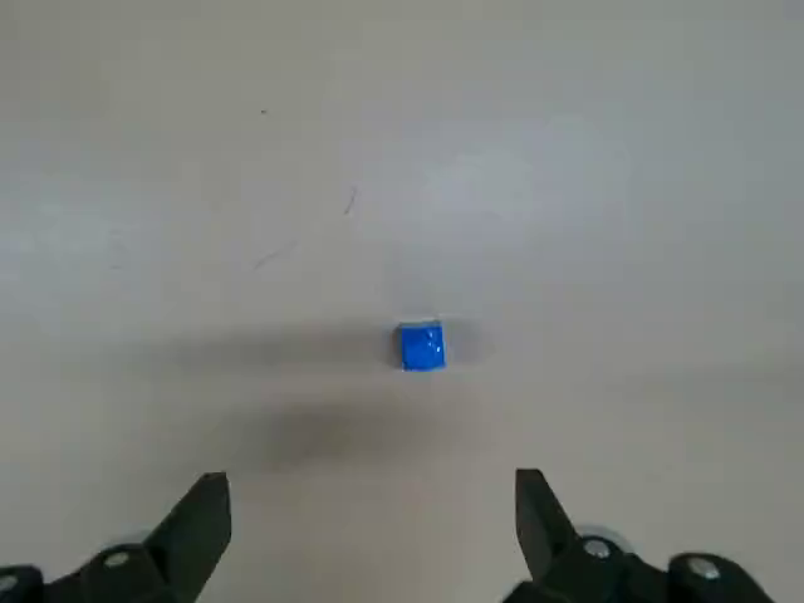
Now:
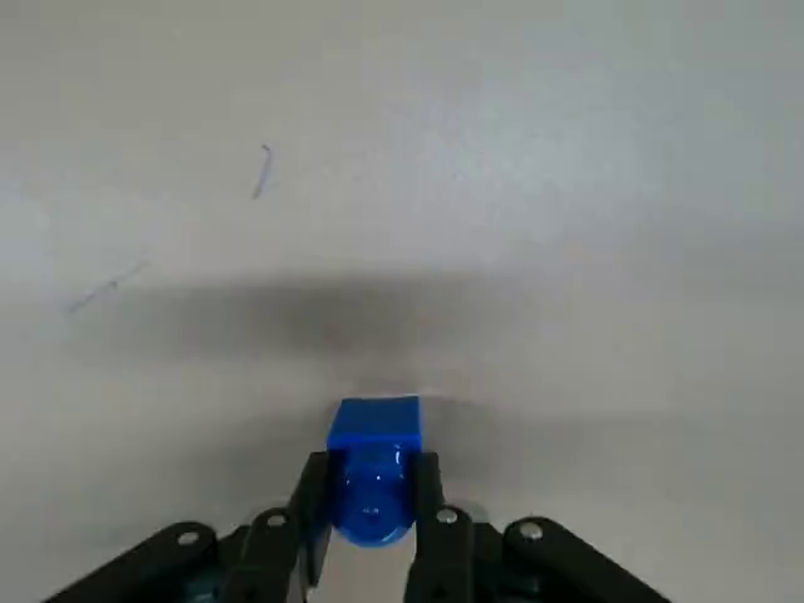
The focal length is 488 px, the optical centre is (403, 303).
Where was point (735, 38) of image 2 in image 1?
[567, 139]
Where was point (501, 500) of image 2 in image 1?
[461, 366]
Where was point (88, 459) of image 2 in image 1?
[248, 348]
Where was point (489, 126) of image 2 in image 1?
[452, 179]
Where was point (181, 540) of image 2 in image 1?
on the gripper
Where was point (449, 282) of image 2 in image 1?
[434, 255]
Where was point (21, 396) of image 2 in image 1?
[215, 315]
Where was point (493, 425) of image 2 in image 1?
[456, 327]
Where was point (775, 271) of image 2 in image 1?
[593, 249]
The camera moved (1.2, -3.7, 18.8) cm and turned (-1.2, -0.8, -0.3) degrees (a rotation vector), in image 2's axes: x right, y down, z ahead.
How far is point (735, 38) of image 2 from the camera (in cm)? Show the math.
Same point in image 1: (567, 139)
Lens distortion: small
Without the rotation = (567, 139) rotated by (1.2, 0.8, 0.3) degrees = (577, 128)
Disparity in x = 577 - 735 = -158 px
Pixels from centre = 577 - 403 = 174 px
Depth = (focal length × move right - pixels from centre × move ahead) / disparity = (488 × 1.2 - 174 × 18.8) / (-158) = (585.6 - 3271.2) / (-158) = -2685.6 / (-158) = 17.0 cm
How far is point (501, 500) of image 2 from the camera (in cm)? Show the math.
Same point in image 1: (461, 366)
Lens distortion: small
Without the rotation = (461, 366) rotated by (1.2, 0.8, 0.3) degrees = (467, 356)
Disparity in y = 356 - 500 = -144 px
Pixels from centre = 356 - 303 = 53 px
Depth = (focal length × move down - pixels from centre × move ahead) / disparity = (488 × (-3.7) - 53 × 18.8) / (-144) = (-1805.6 - 996.4) / (-144) = -2802 / (-144) = 19.5 cm
